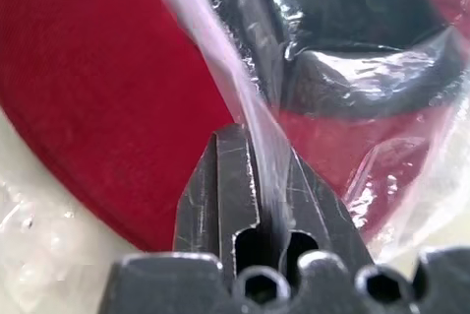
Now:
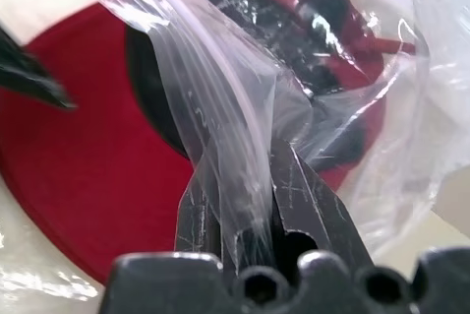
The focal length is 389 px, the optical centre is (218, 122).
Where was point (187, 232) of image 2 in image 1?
on the gripper
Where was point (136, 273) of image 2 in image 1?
on the gripper
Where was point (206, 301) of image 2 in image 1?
on the gripper
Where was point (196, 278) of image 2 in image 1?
on the gripper
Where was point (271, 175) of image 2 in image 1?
moved
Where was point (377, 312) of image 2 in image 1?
on the gripper
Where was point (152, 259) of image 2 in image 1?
on the gripper
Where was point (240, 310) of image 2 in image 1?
on the gripper
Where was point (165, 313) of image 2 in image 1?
on the gripper
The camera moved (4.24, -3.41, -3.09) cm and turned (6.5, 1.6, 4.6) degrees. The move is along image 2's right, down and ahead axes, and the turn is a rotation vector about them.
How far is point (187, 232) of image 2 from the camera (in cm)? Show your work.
Same point in image 1: it moves with the camera, so can't triangulate
Depth by eye ≈ 6.4 cm
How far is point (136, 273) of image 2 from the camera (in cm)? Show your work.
Same point in image 1: it moves with the camera, so can't triangulate
Depth by eye ≈ 5.0 cm
